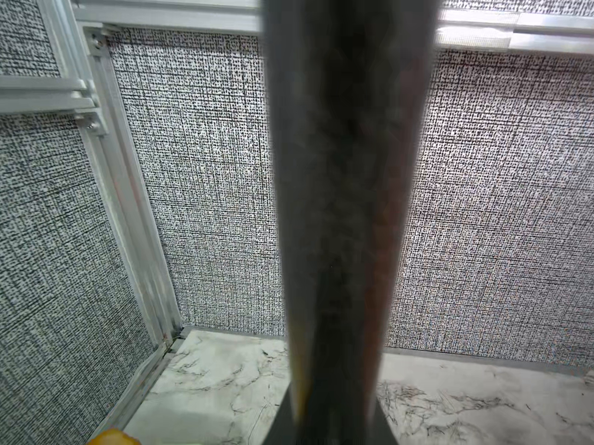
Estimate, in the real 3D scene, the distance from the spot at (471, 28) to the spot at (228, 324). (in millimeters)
About 559mm, straight-line.
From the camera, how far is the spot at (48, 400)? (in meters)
Estimated at 0.340m.
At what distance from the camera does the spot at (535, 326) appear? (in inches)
15.1in, roughly.
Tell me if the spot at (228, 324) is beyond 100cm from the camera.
no
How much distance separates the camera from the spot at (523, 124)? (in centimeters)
The camera is 28.5cm from the spot at (523, 124).
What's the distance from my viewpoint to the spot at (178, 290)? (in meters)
Around 0.505m.
